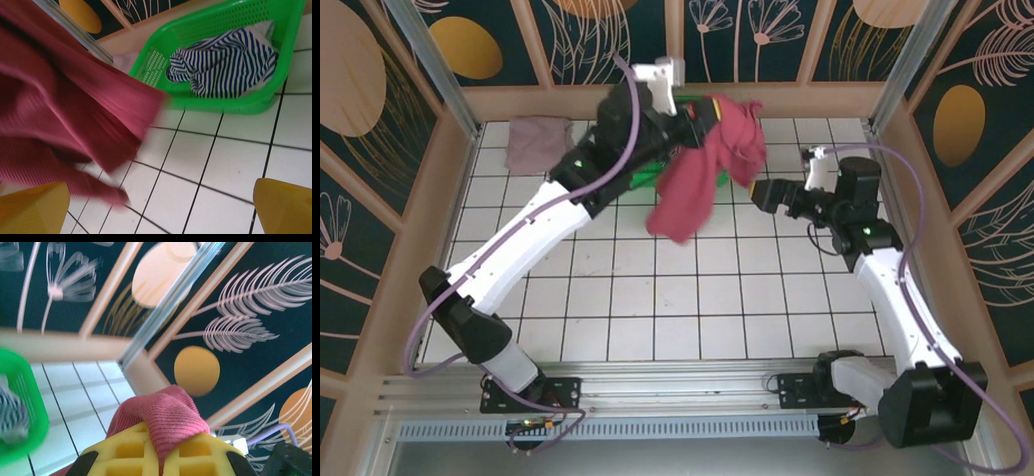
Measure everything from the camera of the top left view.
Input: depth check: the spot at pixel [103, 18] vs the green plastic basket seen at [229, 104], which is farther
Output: The spot at pixel [103, 18].
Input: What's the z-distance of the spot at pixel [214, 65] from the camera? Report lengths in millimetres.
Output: 377 mm.
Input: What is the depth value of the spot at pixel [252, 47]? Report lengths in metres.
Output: 0.320 m.
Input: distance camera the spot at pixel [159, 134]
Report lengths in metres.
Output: 0.486 m.
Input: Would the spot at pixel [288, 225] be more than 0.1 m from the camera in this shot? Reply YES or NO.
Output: NO.
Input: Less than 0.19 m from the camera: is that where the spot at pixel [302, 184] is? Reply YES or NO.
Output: NO.
